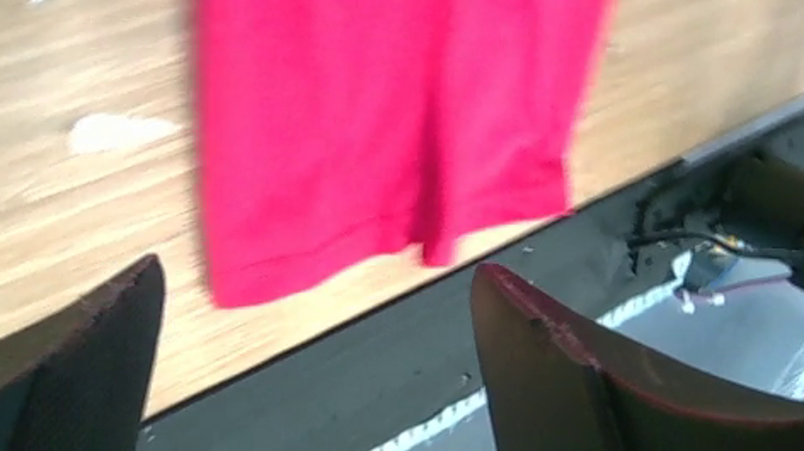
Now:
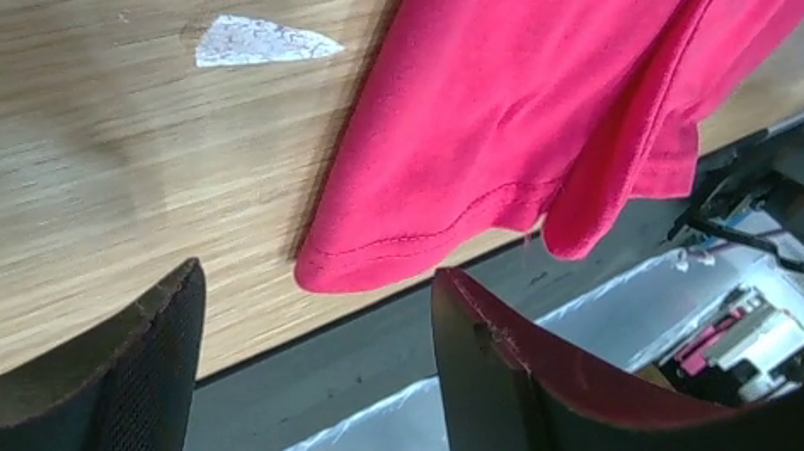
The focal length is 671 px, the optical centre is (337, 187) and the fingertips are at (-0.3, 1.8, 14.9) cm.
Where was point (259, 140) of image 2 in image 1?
[142, 194]
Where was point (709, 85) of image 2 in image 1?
[544, 120]
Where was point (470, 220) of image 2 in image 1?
[349, 246]
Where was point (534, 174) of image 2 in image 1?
[388, 207]
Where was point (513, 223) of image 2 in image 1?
[390, 247]
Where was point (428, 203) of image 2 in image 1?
[295, 230]
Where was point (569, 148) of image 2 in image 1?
[409, 184]
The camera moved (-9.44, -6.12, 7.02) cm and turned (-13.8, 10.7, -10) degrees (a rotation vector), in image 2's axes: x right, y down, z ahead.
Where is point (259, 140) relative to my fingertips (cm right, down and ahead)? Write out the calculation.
Same point in image 1: (142, 194)
Lens distortion: small
Without the rotation = (142, 194) rotated by (13.8, -10.7, 10) degrees = (4, -26)
Disparity in x = 4 - 259 = -255 px
Pixels from centre = 4 - 337 = -333 px
Depth = (focal length · move right - pixels from centre · move ahead) / disparity = (671 · (-9.44) - (-333) · 7.02) / (-255) = (-6334.24 - (-2337.66)) / (-255) = -3996.58 / (-255) = 15.7 cm
Right of the camera = (x - centre x) · depth / focal length = (259 - 337) · 15.7 / 671 = -1.8 cm
Down from the camera = (y - centre y) · depth / focal length = (140 - 187) · 15.7 / 671 = -1.1 cm
From the fingertips = (right, down, depth) - fingertips = (-1.8, -1.1, 15.7) - (-0.3, 1.8, 14.9) = (-1.5, -2.9, 0.8) cm
Between the fingers? no
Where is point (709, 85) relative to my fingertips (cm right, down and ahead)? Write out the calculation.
Same point in image 1: (544, 120)
Lens distortion: small
Without the rotation = (544, 120) rotated by (13.8, -10.7, 10) degrees = (442, -16)
Disparity in x = 442 - 709 = -267 px
Pixels from centre = 442 - 337 = 105 px
Depth = (focal length · move right - pixels from centre · move ahead) / disparity = (671 · (-9.44) - 105 · 7.02) / (-267) = (-6334.24 - 737.1) / (-267) = -7071.34 / (-267) = 26.5 cm
Right of the camera ≈ 14.9 cm
Down from the camera ≈ -4.1 cm
From the fingertips = (right, down, depth) - fingertips = (14.9, -4.1, 26.5) - (-0.3, 1.8, 14.9) = (15.2, -5.9, 11.6) cm
Between the fingers? no
